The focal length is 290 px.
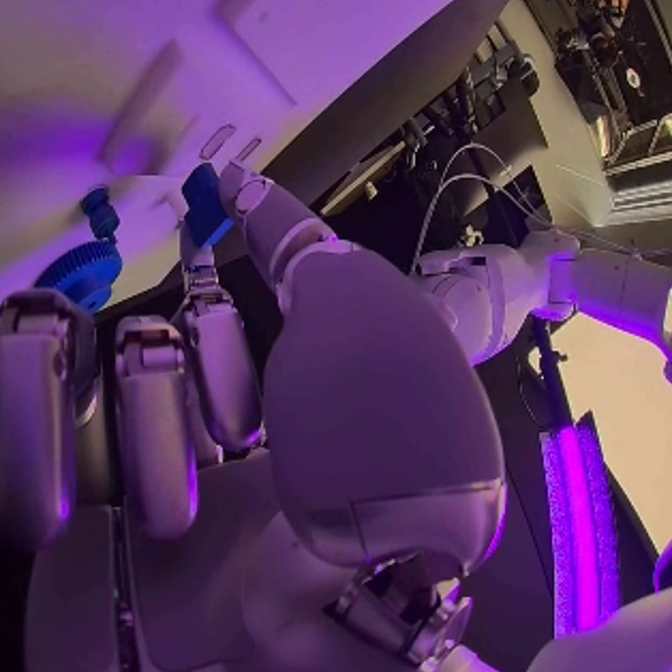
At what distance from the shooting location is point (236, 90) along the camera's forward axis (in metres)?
0.10

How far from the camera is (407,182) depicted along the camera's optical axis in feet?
7.79

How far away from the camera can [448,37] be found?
252 millimetres

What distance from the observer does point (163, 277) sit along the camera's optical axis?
0.942ft

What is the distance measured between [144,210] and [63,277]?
0.06 metres

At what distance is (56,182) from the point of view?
6.6 cm

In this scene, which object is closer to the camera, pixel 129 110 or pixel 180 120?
pixel 129 110

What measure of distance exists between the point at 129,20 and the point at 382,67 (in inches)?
9.22

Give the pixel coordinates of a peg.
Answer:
(202, 202)

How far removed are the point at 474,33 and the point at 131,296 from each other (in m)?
0.51

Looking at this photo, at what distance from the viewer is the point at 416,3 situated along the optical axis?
13.4cm

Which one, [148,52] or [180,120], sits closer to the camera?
[148,52]

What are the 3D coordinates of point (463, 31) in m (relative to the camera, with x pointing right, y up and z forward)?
(0.175, 0.283, 0.260)

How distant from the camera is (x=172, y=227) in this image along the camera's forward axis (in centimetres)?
19.2

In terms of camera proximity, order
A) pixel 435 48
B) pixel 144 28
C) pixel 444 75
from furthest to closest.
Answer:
pixel 444 75, pixel 435 48, pixel 144 28

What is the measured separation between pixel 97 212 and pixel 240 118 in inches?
3.21

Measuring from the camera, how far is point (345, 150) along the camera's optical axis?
1.347ft

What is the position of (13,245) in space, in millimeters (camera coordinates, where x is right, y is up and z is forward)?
(-131, 26, 66)
